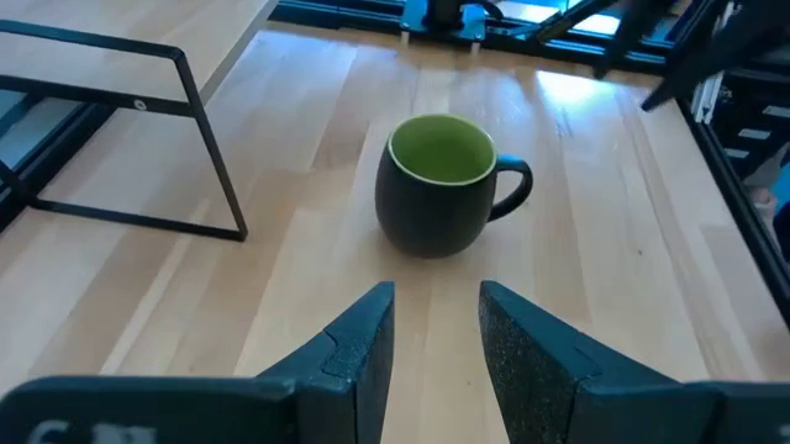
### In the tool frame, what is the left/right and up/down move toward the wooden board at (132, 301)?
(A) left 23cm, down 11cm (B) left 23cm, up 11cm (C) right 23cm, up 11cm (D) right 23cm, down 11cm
(A) left 23cm, down 11cm

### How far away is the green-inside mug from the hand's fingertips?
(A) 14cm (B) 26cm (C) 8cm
(B) 26cm

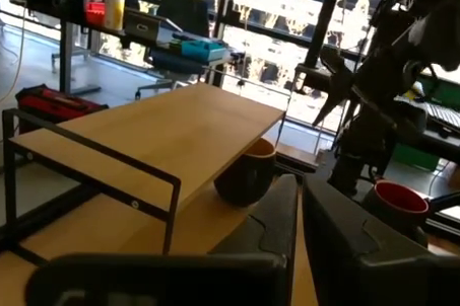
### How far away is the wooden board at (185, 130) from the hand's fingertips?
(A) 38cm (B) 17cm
(A) 38cm

